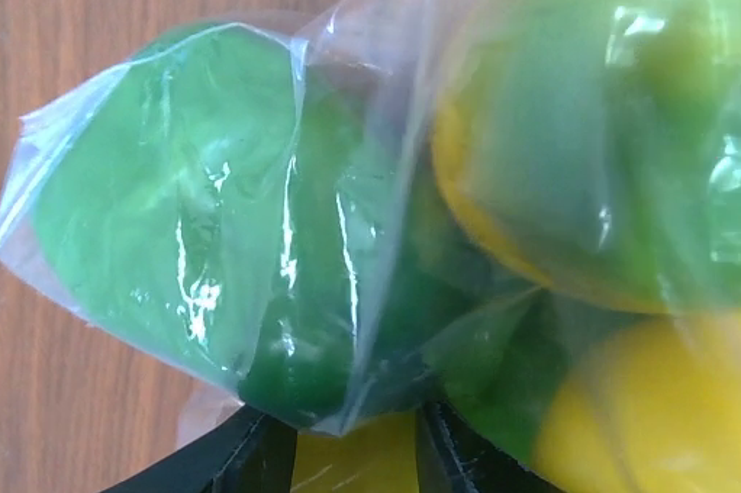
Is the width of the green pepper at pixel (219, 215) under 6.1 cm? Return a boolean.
False
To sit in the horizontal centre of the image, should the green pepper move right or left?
Right
